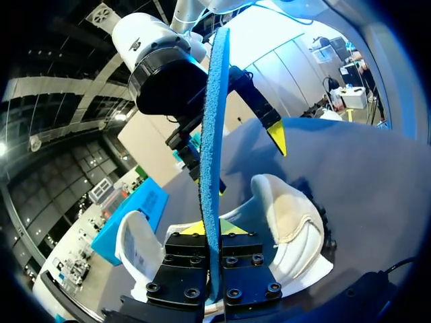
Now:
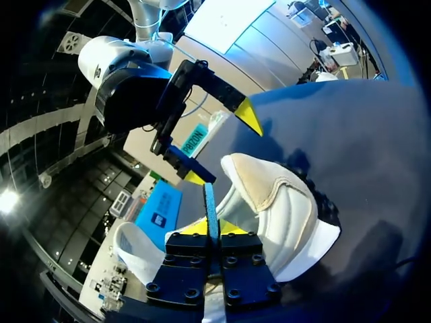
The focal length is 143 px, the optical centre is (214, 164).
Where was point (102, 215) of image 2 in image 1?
[80, 196]
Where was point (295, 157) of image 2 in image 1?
[298, 183]
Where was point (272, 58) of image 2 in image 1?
[284, 86]
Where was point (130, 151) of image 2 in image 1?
[123, 142]
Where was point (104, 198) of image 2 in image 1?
[85, 180]
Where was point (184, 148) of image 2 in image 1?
hidden
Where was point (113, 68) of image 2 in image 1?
[155, 47]
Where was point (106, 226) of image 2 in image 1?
[80, 208]
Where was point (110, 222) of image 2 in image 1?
[86, 205]
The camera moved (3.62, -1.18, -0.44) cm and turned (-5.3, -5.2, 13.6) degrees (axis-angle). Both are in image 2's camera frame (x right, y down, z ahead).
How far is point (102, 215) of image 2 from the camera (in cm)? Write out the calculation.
In image 1: (80, 196)
Lens distortion: too large to triangulate
Depth: about 478.3 cm
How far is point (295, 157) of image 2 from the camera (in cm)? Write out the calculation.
In image 1: (298, 183)
Lens distortion: too large to triangulate
Depth: about 20.4 cm
